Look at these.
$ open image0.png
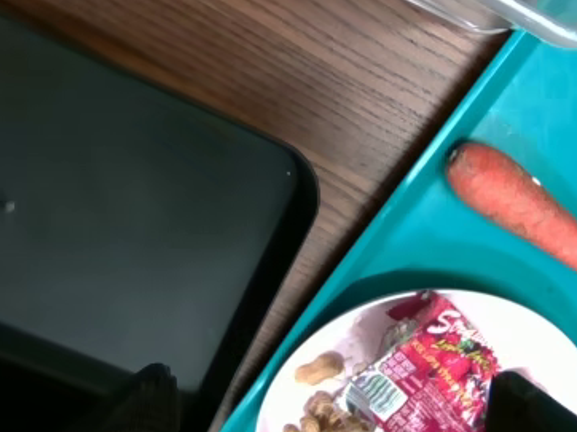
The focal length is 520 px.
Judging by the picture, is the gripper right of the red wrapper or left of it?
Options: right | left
left
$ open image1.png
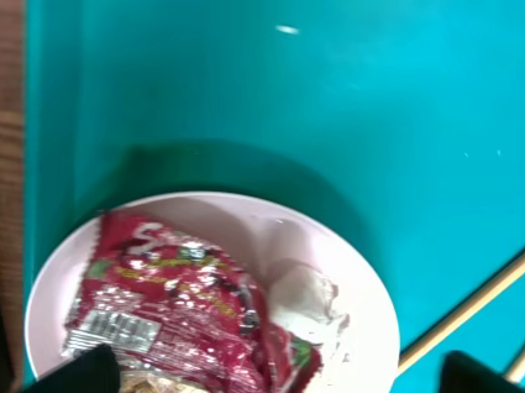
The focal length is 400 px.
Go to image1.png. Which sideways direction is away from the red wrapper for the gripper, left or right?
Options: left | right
right
